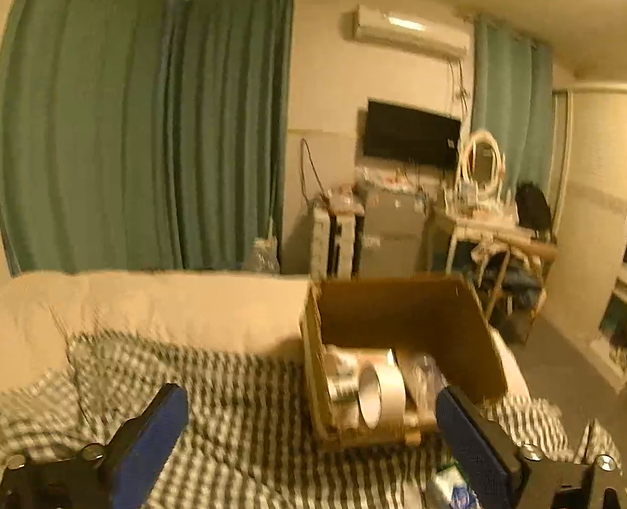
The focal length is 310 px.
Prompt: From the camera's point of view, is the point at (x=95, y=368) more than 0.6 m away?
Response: no

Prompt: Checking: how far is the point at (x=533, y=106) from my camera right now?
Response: approx. 1.87 m

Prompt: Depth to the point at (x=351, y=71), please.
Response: approx. 1.90 m

